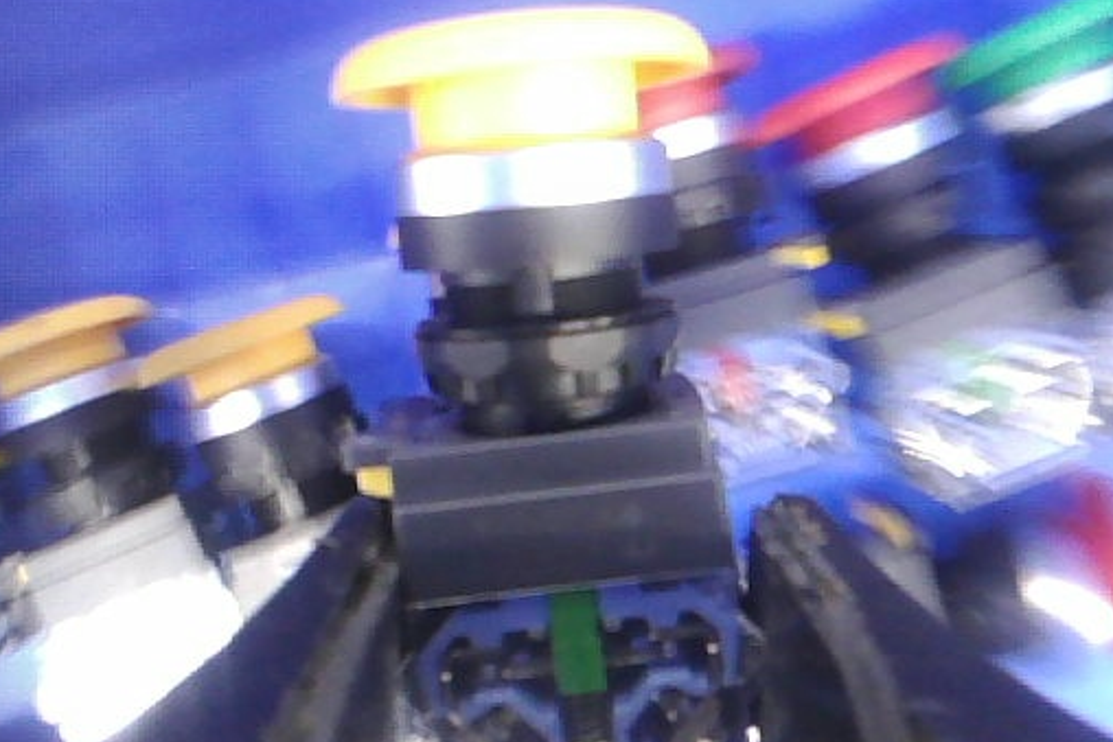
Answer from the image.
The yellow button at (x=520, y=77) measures 12 millimeters across.
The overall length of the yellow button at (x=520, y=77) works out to 38 millimeters.
